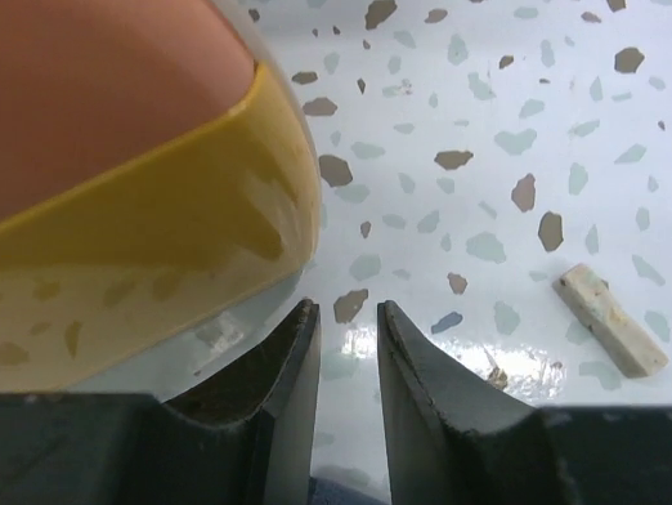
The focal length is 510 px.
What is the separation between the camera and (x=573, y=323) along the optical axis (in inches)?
9.15

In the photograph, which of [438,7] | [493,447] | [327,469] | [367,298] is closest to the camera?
[493,447]

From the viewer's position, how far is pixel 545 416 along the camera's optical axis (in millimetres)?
33

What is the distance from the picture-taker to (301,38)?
286 millimetres

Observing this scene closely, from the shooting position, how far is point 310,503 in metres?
0.203

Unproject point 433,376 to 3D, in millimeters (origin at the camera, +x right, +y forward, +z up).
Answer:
(17, 89, -22)

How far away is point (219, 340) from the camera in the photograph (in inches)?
9.41

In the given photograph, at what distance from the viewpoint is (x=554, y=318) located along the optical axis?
23.3cm

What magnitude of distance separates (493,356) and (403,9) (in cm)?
19.8

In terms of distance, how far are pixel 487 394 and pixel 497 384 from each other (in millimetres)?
158

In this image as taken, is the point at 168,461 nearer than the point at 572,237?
Yes

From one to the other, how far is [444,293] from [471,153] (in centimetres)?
7.5

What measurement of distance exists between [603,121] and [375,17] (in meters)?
0.138

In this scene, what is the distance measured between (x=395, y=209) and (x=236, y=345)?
10.2 centimetres

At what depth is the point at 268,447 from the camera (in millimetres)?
71

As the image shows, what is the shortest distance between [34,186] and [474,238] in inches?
7.77

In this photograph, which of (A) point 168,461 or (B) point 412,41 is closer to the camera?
(A) point 168,461

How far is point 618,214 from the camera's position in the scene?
0.246 m

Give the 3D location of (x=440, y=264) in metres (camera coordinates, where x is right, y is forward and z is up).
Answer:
(0.051, 0.244, -0.006)

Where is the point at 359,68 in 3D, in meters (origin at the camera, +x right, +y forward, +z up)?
(0.013, 0.278, 0.101)

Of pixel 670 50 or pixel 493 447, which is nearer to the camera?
pixel 493 447

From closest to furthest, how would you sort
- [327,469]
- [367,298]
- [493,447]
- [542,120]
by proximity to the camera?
1. [493,447]
2. [327,469]
3. [367,298]
4. [542,120]

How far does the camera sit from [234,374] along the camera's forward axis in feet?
0.304
